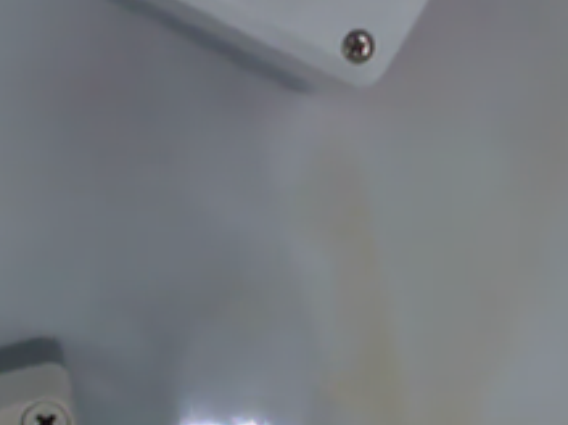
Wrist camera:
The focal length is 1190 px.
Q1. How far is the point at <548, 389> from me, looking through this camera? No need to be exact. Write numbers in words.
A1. Forty centimetres.

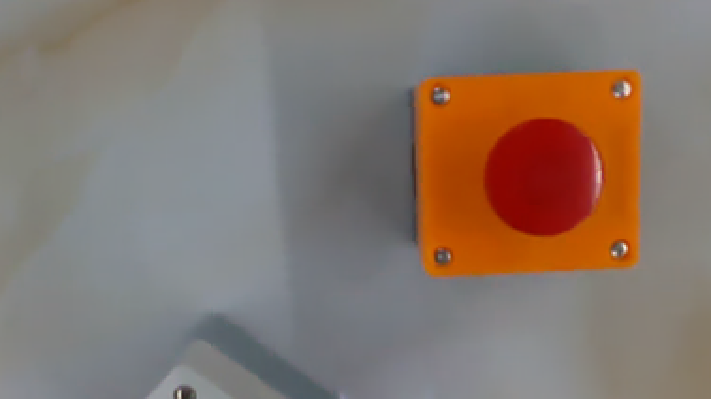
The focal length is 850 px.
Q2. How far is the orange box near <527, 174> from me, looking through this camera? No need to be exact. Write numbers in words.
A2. Twenty-eight centimetres.

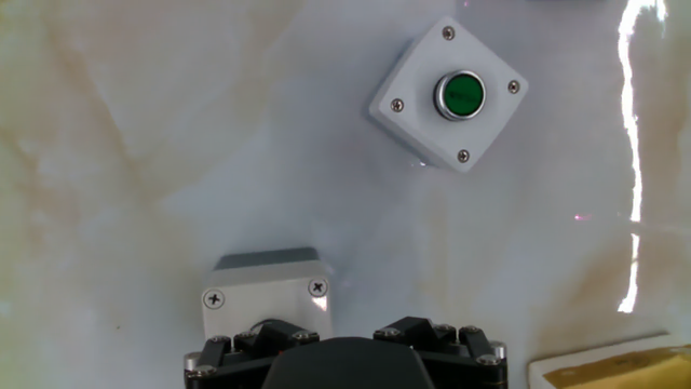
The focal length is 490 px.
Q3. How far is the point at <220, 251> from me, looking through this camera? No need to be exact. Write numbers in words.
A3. Thirty-seven centimetres.

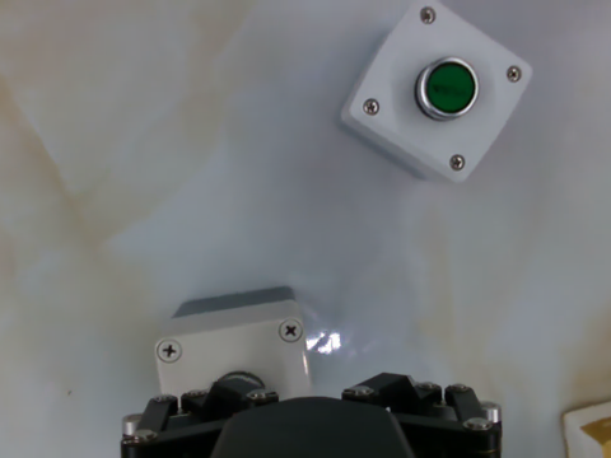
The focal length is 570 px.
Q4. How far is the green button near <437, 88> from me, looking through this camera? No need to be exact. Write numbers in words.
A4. Twenty-eight centimetres.

